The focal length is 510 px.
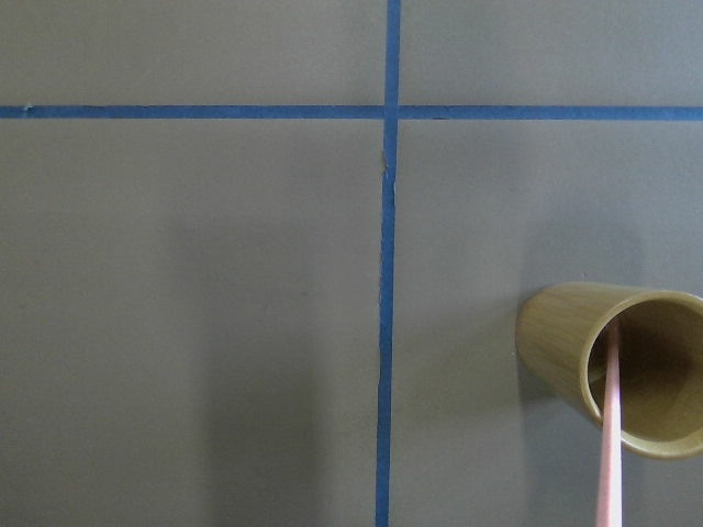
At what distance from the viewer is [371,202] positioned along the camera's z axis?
0.38 meters

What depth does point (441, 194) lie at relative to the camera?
0.38m

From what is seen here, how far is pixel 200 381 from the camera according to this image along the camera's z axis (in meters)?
0.39

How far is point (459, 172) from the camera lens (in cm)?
37.7

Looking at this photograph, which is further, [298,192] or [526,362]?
[298,192]

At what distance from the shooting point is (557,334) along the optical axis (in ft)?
0.94

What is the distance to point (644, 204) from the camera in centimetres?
36.9

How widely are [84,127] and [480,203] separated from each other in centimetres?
30.9

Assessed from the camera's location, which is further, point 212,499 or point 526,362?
point 212,499

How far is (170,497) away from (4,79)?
35.1cm

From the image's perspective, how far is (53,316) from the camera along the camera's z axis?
39.4 centimetres

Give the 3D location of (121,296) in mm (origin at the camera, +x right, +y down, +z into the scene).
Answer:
(-178, 27, 391)

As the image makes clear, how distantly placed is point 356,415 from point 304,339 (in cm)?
6.9

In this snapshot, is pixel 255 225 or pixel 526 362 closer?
pixel 526 362

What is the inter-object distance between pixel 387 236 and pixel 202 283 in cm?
14.5

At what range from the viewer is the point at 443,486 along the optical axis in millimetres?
379

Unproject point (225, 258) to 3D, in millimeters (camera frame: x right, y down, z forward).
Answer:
(-97, -3, 387)

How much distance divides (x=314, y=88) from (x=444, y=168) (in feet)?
0.38

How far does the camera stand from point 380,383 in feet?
1.25

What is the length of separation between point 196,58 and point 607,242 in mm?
337

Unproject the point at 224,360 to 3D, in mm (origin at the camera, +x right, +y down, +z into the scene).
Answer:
(-98, 75, 387)
